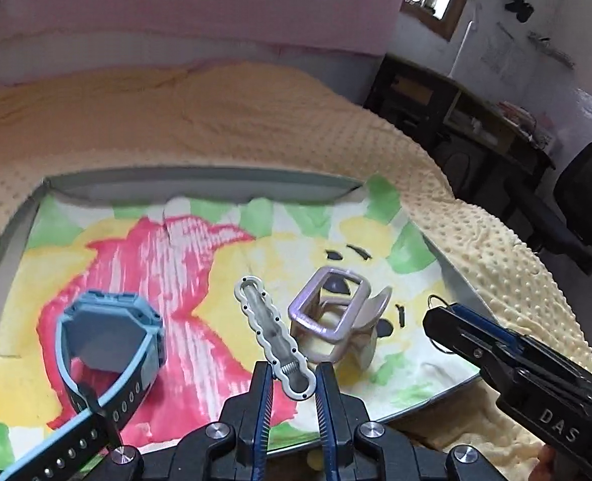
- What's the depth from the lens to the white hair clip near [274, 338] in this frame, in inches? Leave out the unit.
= 4.8
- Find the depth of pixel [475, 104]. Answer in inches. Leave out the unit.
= 35.5
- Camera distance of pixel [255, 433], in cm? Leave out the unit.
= 7.0
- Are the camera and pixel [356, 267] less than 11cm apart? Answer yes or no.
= no
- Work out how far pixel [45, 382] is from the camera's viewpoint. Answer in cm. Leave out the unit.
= 11.1
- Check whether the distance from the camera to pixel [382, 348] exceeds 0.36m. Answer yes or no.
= no
